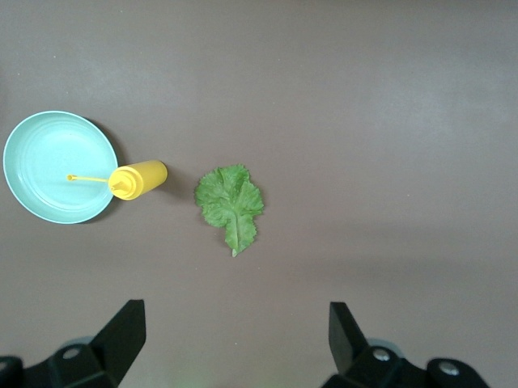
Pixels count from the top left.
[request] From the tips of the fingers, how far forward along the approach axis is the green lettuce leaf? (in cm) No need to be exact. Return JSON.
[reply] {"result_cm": 41}
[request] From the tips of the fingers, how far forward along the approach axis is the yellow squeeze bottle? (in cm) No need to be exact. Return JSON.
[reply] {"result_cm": 28}
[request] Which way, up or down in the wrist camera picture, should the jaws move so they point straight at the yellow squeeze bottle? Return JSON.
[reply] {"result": "up"}
